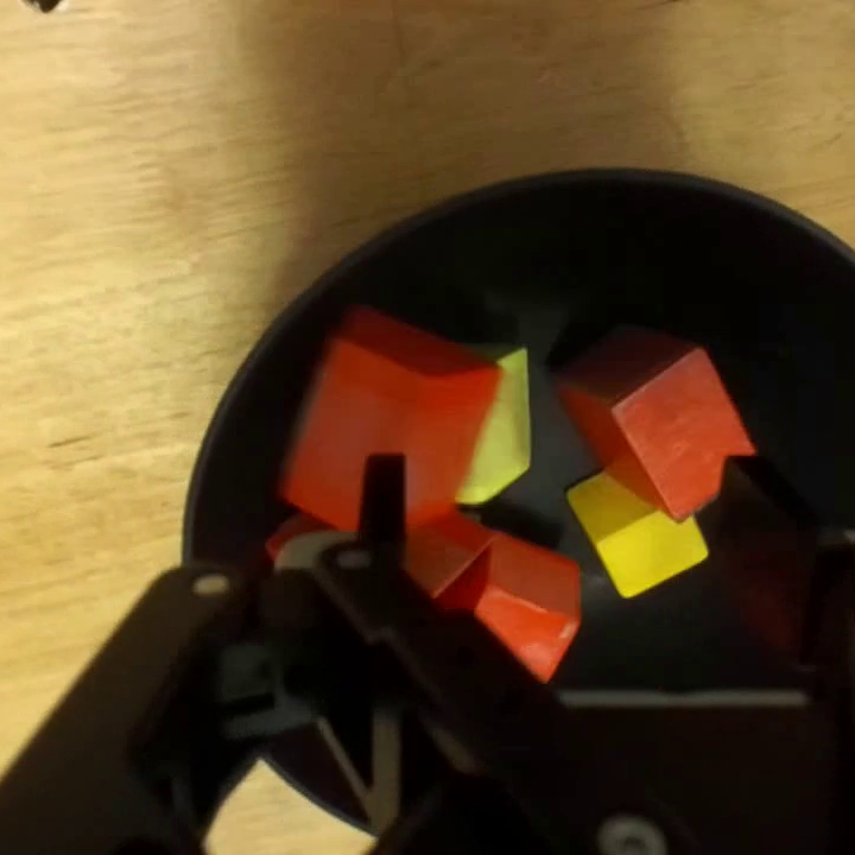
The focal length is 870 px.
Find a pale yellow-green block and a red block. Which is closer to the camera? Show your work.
Pale yellow-green block: at (504, 447), depth ≈ 21.8 cm
Red block: at (403, 390), depth ≈ 19.0 cm
Compare the depths: 19.0 < 21.8
Closer: red block
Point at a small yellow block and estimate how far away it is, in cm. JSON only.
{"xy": [651, 548], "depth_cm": 24.4}
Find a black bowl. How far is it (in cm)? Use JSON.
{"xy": [556, 257], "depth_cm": 22.0}
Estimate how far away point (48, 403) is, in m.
0.235
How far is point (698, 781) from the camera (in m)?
0.084
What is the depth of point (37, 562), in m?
0.251
